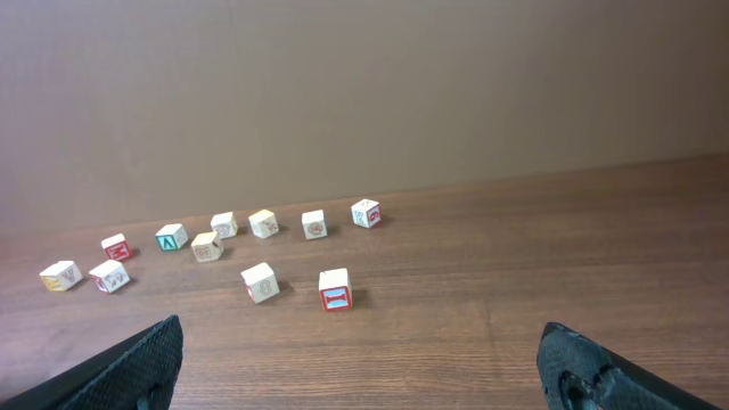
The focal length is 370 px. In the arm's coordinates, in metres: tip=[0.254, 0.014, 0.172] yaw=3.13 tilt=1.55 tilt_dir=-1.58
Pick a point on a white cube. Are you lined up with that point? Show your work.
White cube: pixel (262, 285)
Spot straight below the gripper: below the image
Error right in the image ≈ -0.138 m
Error up in the image ≈ 0.261 m
Image right, in the arm's axes = (cos(yaw), sin(yaw)) = (cos(3.13), sin(3.13)) = (-1.000, 0.012)
Image up, in the arm's axes = (-sin(yaw), cos(yaw)) = (-0.012, -1.000)
Move = error right × image right + error up × image up = -0.138 × (-1.000, 0.012) + 0.261 × (-0.012, -1.000) = (0.135, -0.263) m
New position = tip + move = (0.254, 0.014) + (0.135, -0.263) = (0.389, -0.249) m
Length of the move = √(0.135² + (-0.263)²) = 0.296 m
Lined up (within 0.02 m)? 0.296 ≥ 0.02, so no
